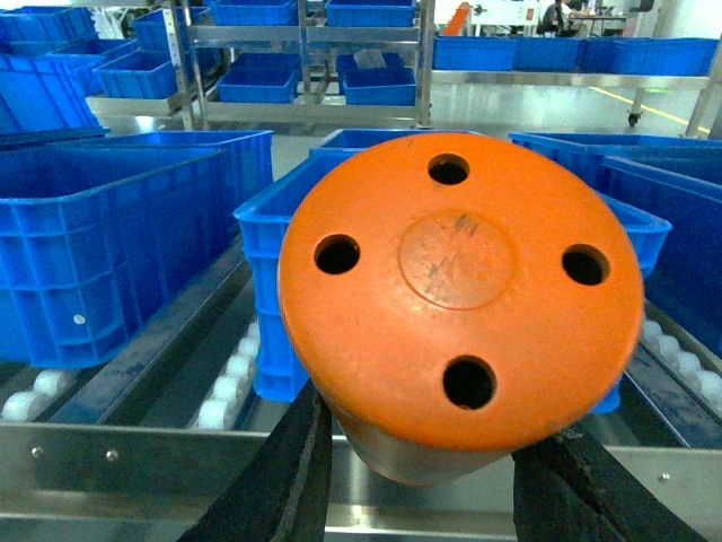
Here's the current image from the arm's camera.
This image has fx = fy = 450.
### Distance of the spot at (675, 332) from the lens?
It's roughly 21.5 inches from the lens.

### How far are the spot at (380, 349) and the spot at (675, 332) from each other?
24.1 inches or so.

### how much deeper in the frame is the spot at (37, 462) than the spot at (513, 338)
That's about 11.1 inches.

